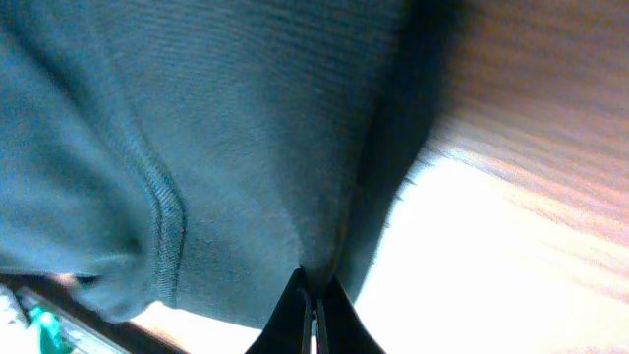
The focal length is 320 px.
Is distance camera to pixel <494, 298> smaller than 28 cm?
Yes.
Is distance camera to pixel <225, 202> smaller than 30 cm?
Yes.
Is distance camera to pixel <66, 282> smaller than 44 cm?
Yes.
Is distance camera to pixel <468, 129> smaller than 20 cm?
Yes.
